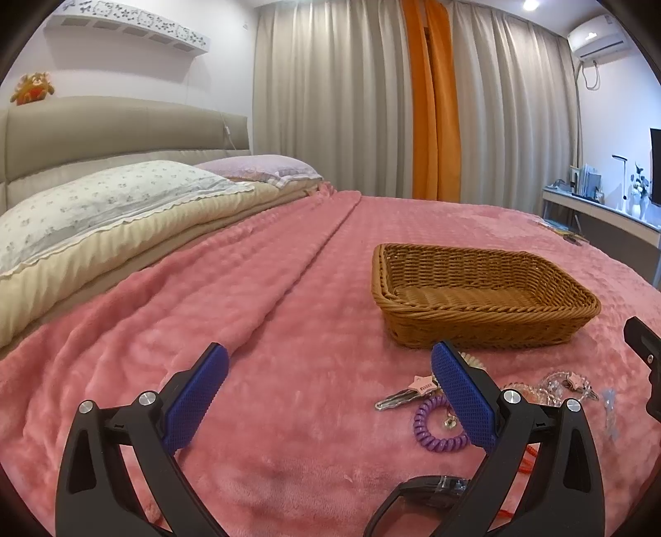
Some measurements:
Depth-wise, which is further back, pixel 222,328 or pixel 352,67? pixel 352,67
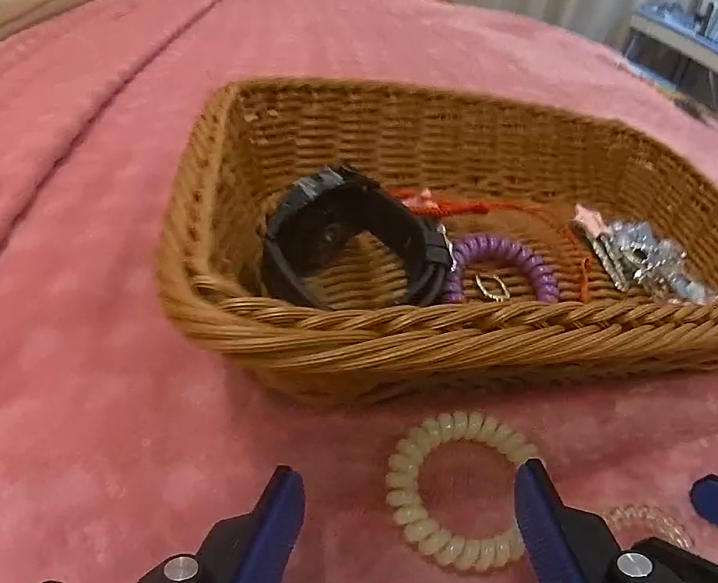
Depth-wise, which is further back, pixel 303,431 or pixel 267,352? pixel 303,431
